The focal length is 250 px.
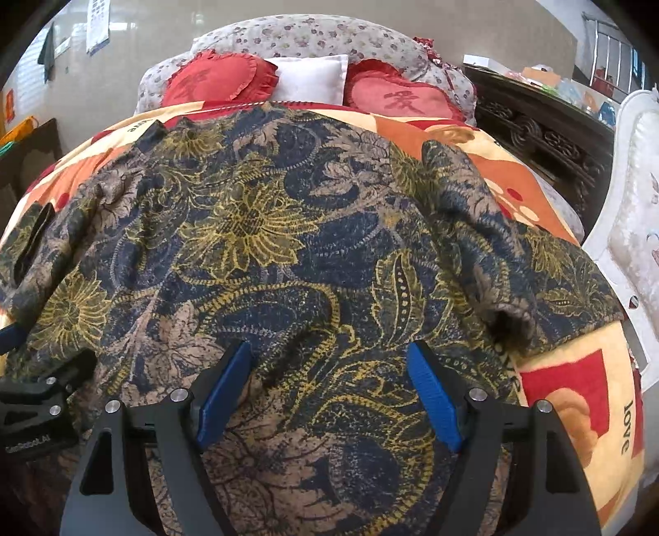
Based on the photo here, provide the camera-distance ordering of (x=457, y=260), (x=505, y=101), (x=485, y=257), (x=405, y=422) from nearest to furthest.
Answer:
1. (x=405, y=422)
2. (x=485, y=257)
3. (x=457, y=260)
4. (x=505, y=101)

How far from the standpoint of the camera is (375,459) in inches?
3.31

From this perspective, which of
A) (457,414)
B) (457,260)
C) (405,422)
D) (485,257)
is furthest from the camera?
(457,260)

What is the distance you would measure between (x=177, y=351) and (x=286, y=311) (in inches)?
2.40

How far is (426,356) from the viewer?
94mm

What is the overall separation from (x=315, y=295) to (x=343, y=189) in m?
0.092

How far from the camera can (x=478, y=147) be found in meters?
0.342

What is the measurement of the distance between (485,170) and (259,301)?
36.0 cm

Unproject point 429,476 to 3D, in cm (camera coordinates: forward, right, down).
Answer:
(7.8, 4.2, 8.6)

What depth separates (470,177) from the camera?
15.2cm

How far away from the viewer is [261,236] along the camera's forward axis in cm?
15.7

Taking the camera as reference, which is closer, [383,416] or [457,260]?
[383,416]

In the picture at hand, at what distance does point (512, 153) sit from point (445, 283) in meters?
1.066

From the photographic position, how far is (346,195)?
0.181 m

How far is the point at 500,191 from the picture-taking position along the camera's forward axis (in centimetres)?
27.4

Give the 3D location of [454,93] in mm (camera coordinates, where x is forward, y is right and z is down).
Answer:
(702, 477, -708)

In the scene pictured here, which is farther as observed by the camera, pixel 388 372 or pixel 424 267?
pixel 424 267

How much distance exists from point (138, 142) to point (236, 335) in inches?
10.07

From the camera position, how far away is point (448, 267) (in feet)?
0.498

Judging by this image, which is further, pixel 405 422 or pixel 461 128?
pixel 461 128

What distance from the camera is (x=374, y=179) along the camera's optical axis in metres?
0.189

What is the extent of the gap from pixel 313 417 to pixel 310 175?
165 mm

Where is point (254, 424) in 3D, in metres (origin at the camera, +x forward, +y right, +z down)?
(0.091, -0.032, 0.062)
